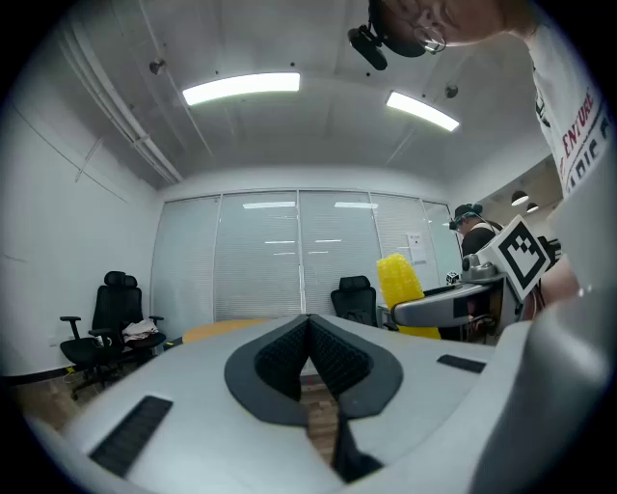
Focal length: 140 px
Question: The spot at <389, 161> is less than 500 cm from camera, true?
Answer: yep

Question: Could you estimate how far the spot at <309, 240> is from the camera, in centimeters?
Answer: 180.8

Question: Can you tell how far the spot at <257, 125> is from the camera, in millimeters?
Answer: 1998

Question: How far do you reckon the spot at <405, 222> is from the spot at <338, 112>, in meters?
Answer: 2.089

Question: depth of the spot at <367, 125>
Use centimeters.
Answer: 203.7

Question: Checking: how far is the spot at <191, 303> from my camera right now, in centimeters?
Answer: 150.1

